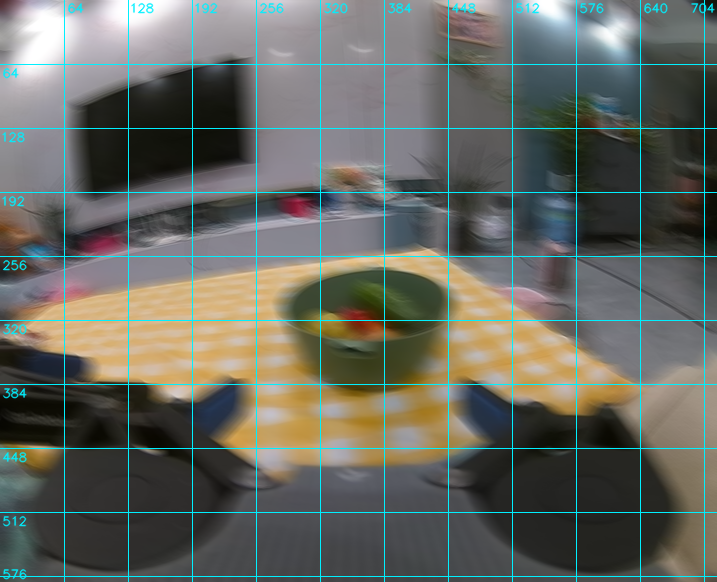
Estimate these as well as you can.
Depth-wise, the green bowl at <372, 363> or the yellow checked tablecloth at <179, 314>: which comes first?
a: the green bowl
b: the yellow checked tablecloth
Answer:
a
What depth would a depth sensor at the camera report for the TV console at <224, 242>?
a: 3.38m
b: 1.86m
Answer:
b
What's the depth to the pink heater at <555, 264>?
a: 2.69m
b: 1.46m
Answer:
b
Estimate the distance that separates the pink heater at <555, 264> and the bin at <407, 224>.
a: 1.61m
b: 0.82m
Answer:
b
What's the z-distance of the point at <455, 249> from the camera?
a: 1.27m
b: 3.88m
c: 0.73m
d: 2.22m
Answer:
d
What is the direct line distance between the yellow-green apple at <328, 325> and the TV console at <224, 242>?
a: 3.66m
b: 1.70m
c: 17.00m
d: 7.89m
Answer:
b
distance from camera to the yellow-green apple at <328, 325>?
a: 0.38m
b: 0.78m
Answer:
a
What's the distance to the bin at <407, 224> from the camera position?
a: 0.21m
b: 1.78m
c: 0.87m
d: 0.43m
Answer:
b
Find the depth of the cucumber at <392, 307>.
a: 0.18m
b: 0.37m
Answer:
b
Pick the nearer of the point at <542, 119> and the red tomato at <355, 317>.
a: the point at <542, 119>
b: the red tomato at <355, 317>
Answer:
b
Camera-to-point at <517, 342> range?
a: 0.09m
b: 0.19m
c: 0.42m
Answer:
c
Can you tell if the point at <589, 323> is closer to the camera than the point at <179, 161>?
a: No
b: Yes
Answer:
b
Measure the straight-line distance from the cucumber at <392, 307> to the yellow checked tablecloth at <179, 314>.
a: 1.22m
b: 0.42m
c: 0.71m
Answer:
b
